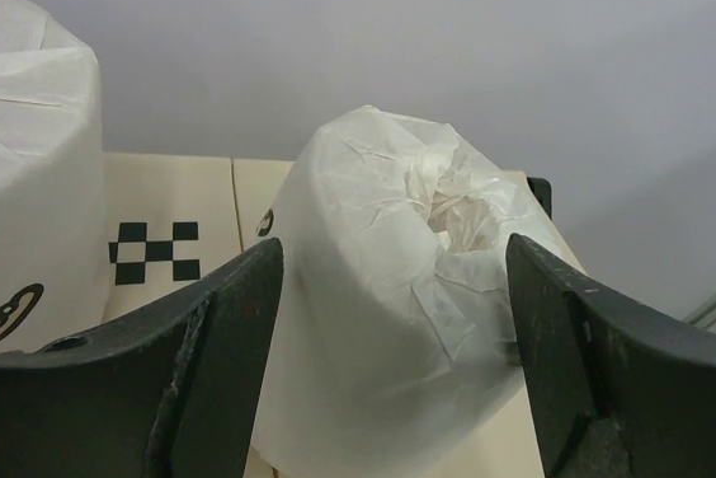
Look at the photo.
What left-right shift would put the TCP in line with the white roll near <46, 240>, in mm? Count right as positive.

-99

